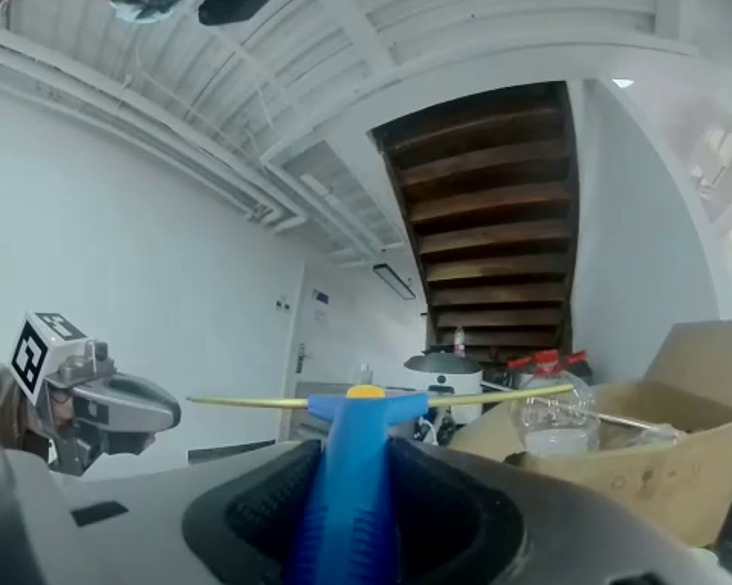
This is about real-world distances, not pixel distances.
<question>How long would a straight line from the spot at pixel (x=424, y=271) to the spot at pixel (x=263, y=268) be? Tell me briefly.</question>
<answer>About 5.2 ft.</answer>
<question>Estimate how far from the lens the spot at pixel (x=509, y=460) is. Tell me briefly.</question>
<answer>1.2 ft.</answer>
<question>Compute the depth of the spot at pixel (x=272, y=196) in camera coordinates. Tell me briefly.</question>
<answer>About 6.2 ft from the camera.</answer>
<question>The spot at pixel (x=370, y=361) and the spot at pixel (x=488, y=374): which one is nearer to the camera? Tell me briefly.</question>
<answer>The spot at pixel (x=488, y=374), it seems.</answer>
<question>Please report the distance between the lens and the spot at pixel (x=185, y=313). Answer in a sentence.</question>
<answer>The camera is 5.0 ft from the spot at pixel (x=185, y=313).</answer>
